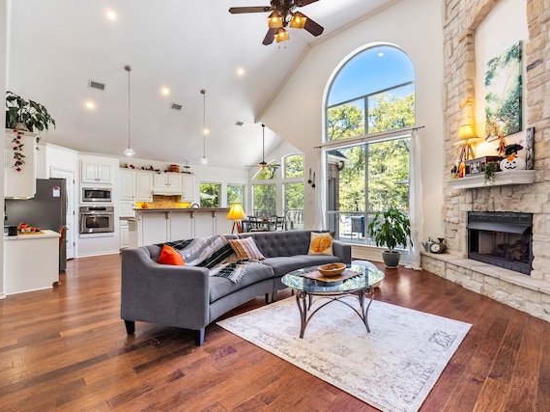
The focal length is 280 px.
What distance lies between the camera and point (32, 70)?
4903 mm

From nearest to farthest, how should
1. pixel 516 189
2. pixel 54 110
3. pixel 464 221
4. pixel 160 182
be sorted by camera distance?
pixel 516 189 → pixel 464 221 → pixel 54 110 → pixel 160 182

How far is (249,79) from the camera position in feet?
22.3

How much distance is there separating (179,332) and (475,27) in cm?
568

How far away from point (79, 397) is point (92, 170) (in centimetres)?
613

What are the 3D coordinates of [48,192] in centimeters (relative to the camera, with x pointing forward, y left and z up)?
(472, 384, 23)

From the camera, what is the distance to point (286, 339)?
95.3 inches

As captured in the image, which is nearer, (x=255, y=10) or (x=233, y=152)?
(x=255, y=10)

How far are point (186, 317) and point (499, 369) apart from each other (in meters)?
2.37

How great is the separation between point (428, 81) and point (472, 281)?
344 centimetres

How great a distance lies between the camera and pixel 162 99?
21.0 feet

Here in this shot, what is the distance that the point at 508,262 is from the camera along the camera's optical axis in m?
3.60

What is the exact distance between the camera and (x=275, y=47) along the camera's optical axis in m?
6.31

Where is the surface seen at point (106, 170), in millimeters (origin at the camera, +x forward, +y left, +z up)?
(6795, 4102, 869)

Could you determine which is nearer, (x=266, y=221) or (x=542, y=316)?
(x=542, y=316)

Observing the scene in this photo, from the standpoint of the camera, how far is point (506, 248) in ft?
12.5

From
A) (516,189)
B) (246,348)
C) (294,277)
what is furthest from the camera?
(516,189)

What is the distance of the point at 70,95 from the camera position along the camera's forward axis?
5.50m

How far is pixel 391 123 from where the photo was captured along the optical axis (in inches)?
223

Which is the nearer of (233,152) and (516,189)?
(516,189)

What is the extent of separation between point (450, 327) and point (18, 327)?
4088 millimetres

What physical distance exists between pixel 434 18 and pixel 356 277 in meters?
4.91

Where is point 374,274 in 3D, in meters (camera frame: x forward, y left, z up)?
(2.86, -1.01, -0.70)
